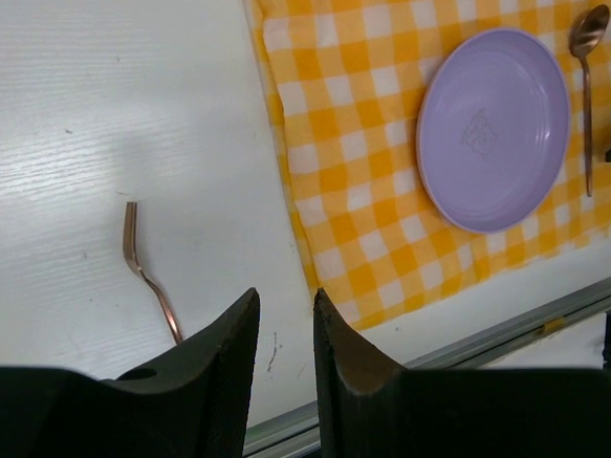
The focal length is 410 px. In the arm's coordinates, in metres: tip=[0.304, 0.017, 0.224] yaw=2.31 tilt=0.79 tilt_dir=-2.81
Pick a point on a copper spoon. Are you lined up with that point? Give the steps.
Copper spoon: pixel (131, 205)
Where the gripper would land if lowered vertically: (200, 228)
Offset right in the image ≈ -0.053 m
Offset up in the image ≈ 0.020 m
Image right, in the arm's axes = (cos(yaw), sin(yaw)) = (cos(2.31), sin(2.31)) = (-0.674, 0.739)
Image up, in the arm's axes = (-sin(yaw), cos(yaw)) = (-0.739, -0.674)
Move = offset right × image right + offset up × image up = -0.053 × (-0.674, 0.739) + 0.020 × (-0.739, -0.674) = (0.021, -0.053) m
Goal = tip + move = (0.304, 0.017) + (0.021, -0.053) = (0.325, -0.036) m
Distance to move = √(0.021² + (-0.053)²) = 0.057 m
Lined up (within 0.02 m)? 0.057 ≥ 0.02, so no
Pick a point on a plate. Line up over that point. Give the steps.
Plate: pixel (495, 116)
Where the gripper would land if lowered vertically: (200, 228)
Offset right in the image ≈ 0.307 m
Offset up in the image ≈ 0.106 m
Image right, in the arm's axes = (cos(yaw), sin(yaw)) = (cos(2.31), sin(2.31)) = (-0.674, 0.739)
Image up, in the arm's axes = (-sin(yaw), cos(yaw)) = (-0.739, -0.674)
Move = offset right × image right + offset up × image up = 0.307 × (-0.674, 0.739) + 0.106 × (-0.739, -0.674) = (-0.285, 0.155) m
Goal = tip + move = (0.304, 0.017) + (-0.285, 0.155) = (0.019, 0.172) m
Distance to move = √((-0.285)² + 0.155²) = 0.324 m
Lined up to begin with (within 0.02 m)? 0.324 ≥ 0.02, so no
